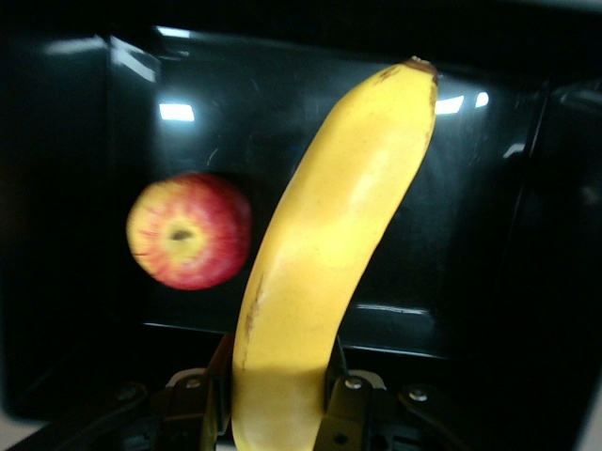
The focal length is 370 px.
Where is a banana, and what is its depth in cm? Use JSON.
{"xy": [320, 254], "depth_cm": 12.1}
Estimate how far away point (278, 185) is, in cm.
26.4
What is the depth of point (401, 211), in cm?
26.9
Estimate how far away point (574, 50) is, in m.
0.201
